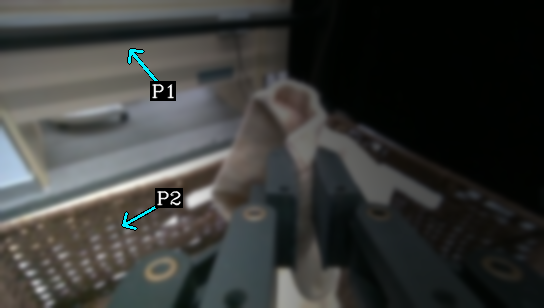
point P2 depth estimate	0.27 m.
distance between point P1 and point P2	1.20 m.
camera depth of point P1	1.23 m.
